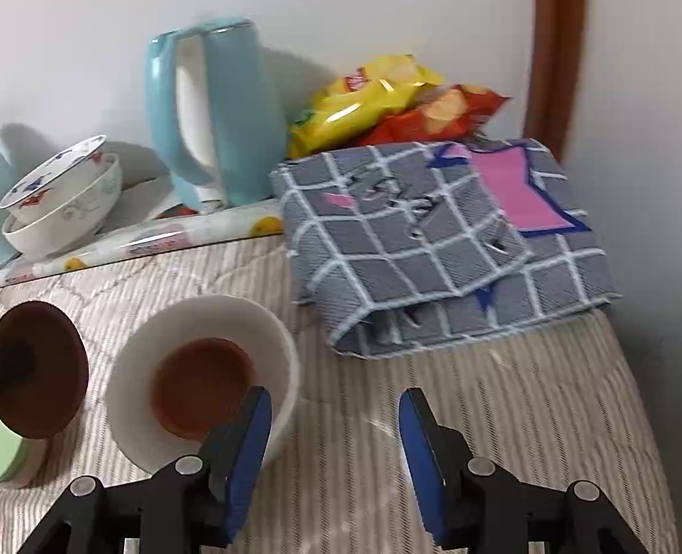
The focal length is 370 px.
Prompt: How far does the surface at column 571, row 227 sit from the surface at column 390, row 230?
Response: around 6.3in

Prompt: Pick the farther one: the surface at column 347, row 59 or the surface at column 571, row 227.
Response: the surface at column 347, row 59

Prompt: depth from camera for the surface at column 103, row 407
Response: around 9.3in

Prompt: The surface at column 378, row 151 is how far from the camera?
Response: around 11.9in

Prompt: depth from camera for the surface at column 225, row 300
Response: around 8.9in

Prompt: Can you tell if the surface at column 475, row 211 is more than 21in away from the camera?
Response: no

